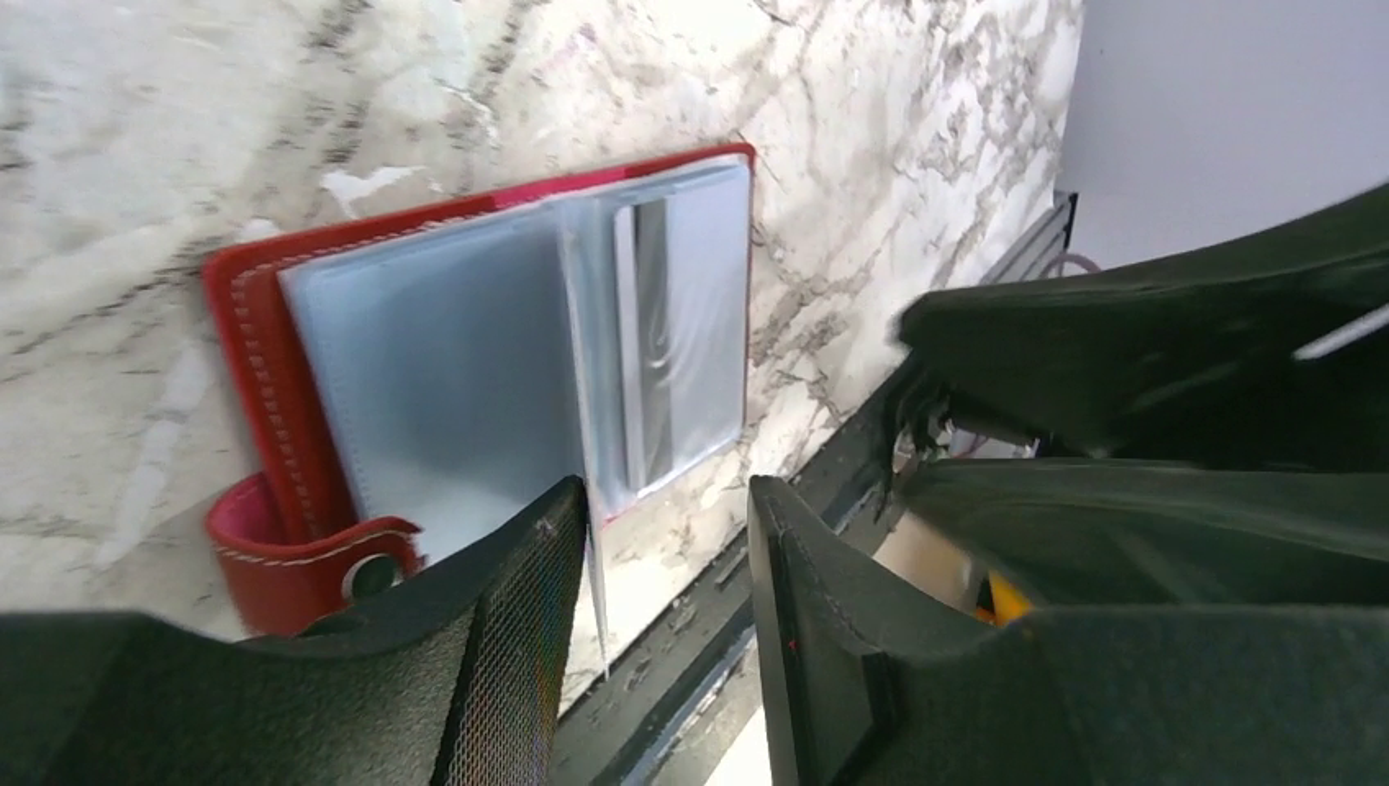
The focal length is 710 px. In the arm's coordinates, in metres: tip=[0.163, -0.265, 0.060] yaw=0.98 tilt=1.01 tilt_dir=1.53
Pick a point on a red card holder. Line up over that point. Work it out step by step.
Red card holder: pixel (277, 555)
Going straight down, the gripper lands at: (527, 436)
Offset right in the image ≈ -0.064 m
Offset up in the image ≈ 0.009 m (measured in the arm's xy plane; from this camera angle, the point appears below the landing spot)
Image right, in the arm's axes = (cos(yaw), sin(yaw)) = (cos(0.98), sin(0.98)) = (0.557, 0.830)
Image up, in the arm's axes = (-sin(yaw), cos(yaw)) = (-0.830, 0.557)
Move = offset right · image right + offset up · image up = -0.064 · (0.557, 0.830) + 0.009 · (-0.830, 0.557) = (-0.043, -0.048) m
New position = tip + move = (0.163, -0.265) + (-0.043, -0.048) = (0.120, -0.313) m
Distance to move = √((-0.043)² + (-0.048)²) = 0.064 m
Lined up before moving (within 0.02 m)? 0.064 ≥ 0.02, so no
